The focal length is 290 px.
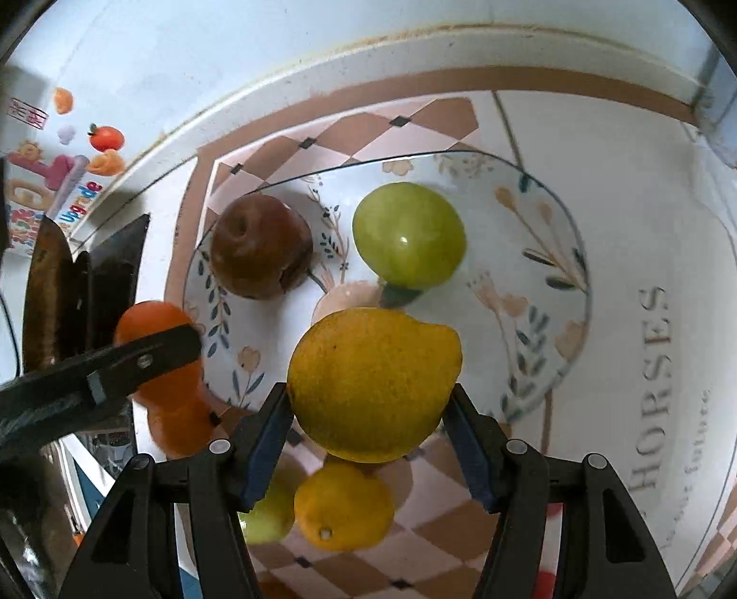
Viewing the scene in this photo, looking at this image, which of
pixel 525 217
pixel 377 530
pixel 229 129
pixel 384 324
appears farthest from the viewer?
pixel 229 129

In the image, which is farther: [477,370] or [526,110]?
[526,110]

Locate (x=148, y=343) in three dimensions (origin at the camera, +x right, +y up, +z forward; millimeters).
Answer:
(-94, -18, 98)

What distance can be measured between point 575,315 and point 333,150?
21.2 centimetres

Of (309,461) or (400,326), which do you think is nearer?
(400,326)

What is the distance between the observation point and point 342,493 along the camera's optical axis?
4.99 inches

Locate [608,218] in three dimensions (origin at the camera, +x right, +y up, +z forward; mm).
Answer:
(163, 58, 145)

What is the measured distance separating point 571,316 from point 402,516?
0.160 metres

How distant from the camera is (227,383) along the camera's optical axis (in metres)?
0.189

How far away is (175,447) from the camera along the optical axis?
0.175m

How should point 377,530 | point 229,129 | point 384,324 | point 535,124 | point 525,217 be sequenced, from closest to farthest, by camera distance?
point 384,324 → point 377,530 → point 525,217 → point 535,124 → point 229,129

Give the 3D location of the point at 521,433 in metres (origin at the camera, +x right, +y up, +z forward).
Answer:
(0.091, -0.078, 0.144)

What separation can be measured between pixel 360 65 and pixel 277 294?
0.215 meters

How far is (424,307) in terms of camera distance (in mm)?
168

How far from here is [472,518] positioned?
5.52 inches

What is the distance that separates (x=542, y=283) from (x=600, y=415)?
0.093 meters

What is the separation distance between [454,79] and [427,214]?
179 millimetres

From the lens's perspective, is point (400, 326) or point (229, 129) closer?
point (400, 326)

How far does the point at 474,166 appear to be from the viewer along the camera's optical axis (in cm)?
15.6

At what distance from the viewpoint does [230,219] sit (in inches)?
6.02

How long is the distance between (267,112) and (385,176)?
0.186 meters

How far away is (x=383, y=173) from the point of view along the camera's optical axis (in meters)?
0.175

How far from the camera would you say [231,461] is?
2.44 inches
